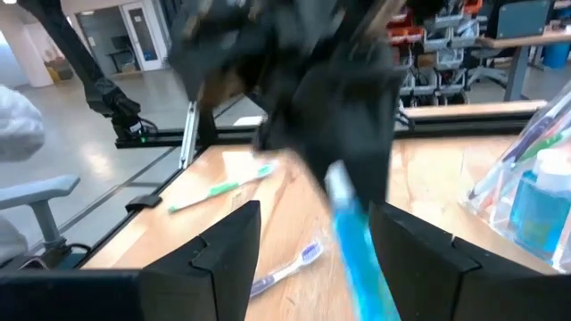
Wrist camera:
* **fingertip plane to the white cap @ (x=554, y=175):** 14 cm
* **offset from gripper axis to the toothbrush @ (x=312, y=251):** 2 cm to the right and 16 cm down
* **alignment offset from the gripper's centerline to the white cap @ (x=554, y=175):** 23 cm to the right and 5 cm down
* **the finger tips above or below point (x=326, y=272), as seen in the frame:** above
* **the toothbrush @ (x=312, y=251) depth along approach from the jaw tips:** 18 cm
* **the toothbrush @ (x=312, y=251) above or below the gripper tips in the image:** below
